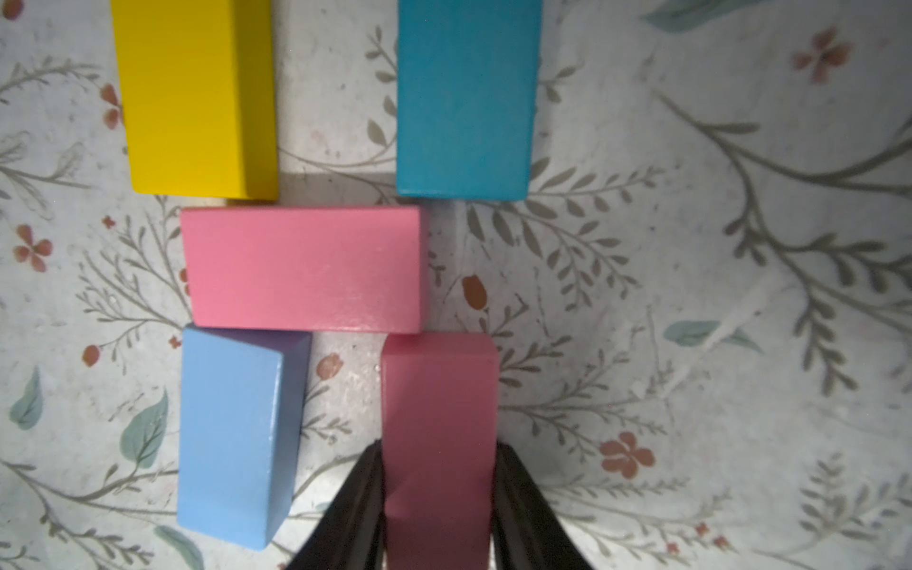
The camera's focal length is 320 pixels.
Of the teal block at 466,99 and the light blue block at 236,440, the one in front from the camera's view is the teal block.
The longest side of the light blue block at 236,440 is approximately 6.1 cm.
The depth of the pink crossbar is 7.8 cm.
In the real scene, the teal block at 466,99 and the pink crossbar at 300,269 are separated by 5.3 cm, point to point.
